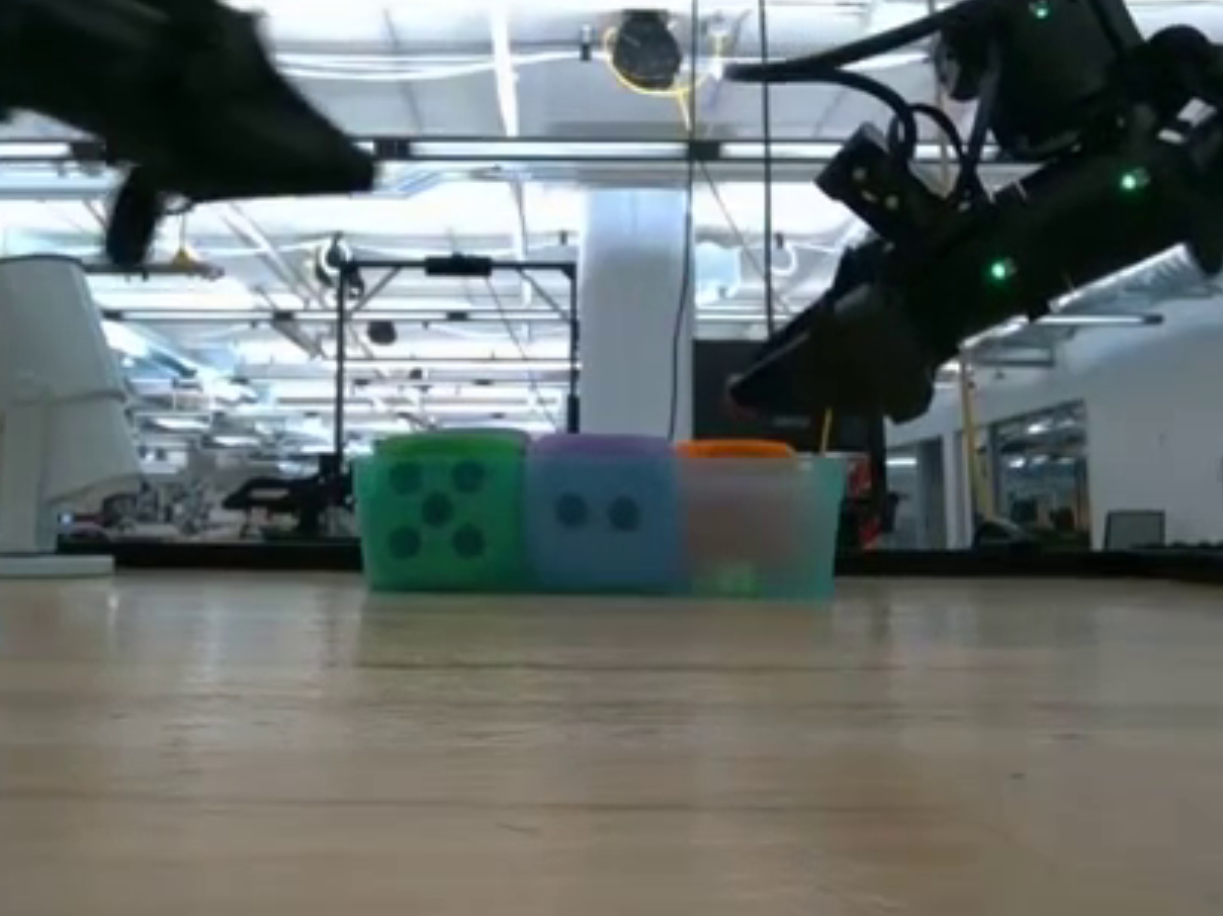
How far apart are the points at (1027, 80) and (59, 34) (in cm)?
38.7
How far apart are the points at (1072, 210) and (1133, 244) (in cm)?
2.8
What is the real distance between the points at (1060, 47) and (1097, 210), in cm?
7.2
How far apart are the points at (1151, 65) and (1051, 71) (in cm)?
3.9
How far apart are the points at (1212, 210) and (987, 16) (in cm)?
12.4
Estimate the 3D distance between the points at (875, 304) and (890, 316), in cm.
0.8
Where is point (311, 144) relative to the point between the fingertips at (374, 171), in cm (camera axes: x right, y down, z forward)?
-2.1, -0.5, -2.5
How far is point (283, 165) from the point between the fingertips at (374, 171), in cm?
3.8
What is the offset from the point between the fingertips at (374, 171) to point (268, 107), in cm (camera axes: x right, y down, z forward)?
-3.7, -1.8, -2.9
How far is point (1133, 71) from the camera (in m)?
0.415
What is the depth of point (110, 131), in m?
0.376
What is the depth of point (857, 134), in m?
0.434
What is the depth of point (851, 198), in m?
0.450
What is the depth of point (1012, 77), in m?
0.430
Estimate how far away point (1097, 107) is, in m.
0.421
